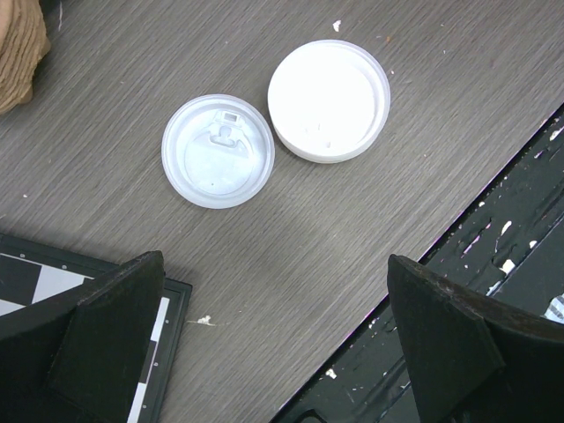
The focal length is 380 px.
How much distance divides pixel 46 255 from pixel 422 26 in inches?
14.61

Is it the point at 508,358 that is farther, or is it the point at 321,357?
the point at 321,357

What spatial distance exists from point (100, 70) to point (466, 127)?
0.322 metres

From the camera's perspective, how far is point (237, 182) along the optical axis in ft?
1.052

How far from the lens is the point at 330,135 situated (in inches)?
11.62

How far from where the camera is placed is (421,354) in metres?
0.113

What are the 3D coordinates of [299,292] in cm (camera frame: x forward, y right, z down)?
(32.7, 1.5, 6.9)

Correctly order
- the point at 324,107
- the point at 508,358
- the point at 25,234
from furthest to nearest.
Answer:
1. the point at 25,234
2. the point at 324,107
3. the point at 508,358

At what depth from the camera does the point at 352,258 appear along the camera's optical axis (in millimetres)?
328

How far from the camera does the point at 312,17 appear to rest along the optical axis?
1.089 feet

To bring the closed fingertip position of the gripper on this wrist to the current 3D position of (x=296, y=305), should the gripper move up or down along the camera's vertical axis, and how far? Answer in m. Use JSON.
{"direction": "down", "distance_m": 0.062}

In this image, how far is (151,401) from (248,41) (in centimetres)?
31.2

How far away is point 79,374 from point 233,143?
25.3 cm

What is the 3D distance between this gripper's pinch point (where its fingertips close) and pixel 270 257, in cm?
17.9

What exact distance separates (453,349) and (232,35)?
0.315 m

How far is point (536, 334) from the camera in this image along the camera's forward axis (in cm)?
6.8

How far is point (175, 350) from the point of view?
0.307 m

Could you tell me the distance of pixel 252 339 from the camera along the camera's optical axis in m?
0.325

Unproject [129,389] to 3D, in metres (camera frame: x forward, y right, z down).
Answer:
(0.116, -0.047, 0.055)

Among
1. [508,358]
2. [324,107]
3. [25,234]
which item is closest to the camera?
[508,358]

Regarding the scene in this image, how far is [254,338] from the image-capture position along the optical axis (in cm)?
32.5

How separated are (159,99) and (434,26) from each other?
9.81 inches

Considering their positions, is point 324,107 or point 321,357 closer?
point 324,107

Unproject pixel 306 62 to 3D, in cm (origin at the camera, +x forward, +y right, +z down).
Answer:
(29.4, 1.9, -11.5)

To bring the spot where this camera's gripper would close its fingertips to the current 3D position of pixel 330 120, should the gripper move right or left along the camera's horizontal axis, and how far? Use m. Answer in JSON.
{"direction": "right", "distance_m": 0.040}

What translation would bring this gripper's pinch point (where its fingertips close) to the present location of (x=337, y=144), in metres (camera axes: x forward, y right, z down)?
(0.146, 0.046, -0.070)

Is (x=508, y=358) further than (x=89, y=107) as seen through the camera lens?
No
